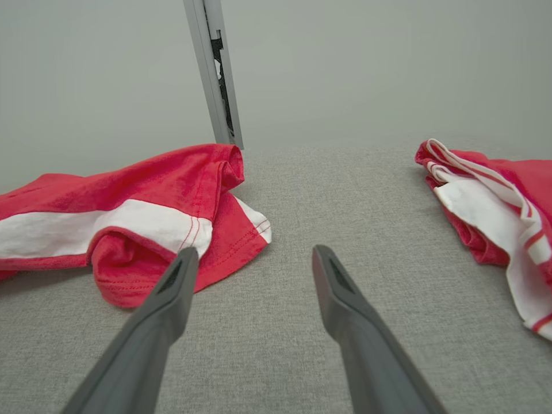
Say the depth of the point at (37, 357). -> 15.6 centimetres
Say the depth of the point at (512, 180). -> 23.4 centimetres
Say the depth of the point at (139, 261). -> 19.4 centimetres
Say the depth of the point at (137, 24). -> 56.4 centimetres
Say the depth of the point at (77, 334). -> 16.7 centimetres
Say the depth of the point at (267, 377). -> 14.5 centimetres
